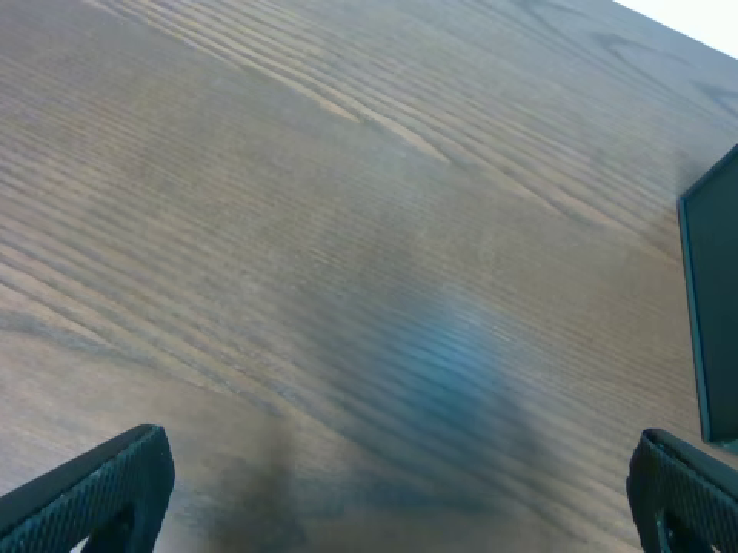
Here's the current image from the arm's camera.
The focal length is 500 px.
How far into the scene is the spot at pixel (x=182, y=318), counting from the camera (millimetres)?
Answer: About 212 millimetres
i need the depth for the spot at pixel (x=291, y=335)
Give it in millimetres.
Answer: About 219 millimetres
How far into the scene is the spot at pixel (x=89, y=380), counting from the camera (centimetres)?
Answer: About 19.1 centimetres
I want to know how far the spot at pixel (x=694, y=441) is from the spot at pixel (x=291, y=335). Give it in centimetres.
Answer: About 20.3 centimetres
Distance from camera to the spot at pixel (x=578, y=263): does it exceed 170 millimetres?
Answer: Yes
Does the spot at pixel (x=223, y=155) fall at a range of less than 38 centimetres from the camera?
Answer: Yes
